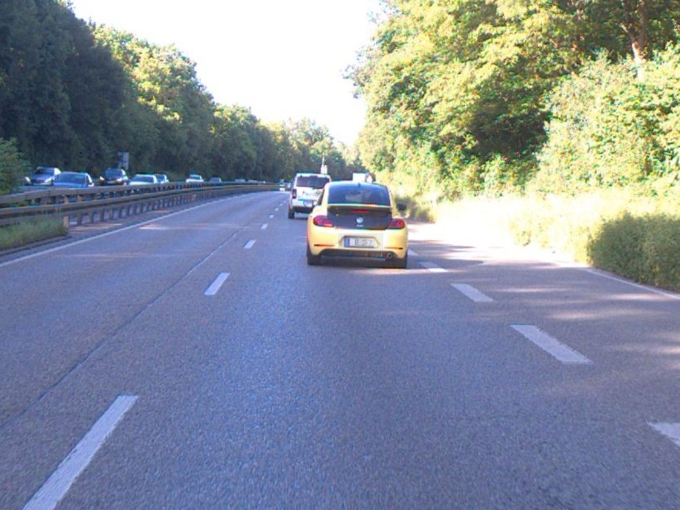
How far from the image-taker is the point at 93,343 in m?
11.9

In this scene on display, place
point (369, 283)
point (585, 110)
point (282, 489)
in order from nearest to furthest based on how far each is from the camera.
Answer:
point (282, 489) → point (369, 283) → point (585, 110)

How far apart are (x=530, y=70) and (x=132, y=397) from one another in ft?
155

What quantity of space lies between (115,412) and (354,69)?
68.1 meters

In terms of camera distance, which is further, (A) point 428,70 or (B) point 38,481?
(A) point 428,70

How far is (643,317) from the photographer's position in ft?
51.5

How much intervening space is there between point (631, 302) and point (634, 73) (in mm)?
34192

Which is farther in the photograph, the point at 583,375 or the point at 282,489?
the point at 583,375

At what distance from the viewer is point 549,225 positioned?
116ft

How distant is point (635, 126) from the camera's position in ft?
132

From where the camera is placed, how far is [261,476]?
22.9ft

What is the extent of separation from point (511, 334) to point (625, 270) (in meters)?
11.0

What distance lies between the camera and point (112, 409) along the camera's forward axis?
8757 mm

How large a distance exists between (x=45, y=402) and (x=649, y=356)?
5.66m

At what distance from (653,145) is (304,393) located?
33117 mm

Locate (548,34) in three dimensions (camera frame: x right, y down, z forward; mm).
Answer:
(8187, -8245, 51963)

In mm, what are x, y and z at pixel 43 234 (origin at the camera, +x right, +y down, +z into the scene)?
(-6068, -414, 27301)

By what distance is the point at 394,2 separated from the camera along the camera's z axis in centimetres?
6559

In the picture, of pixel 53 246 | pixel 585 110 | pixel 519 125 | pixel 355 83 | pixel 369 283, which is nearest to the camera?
pixel 369 283

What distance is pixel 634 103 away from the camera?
4212cm

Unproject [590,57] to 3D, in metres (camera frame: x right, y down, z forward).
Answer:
(9.99, -7.53, 52.93)

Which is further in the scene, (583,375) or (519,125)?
(519,125)

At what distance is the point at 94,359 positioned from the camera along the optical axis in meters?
11.0
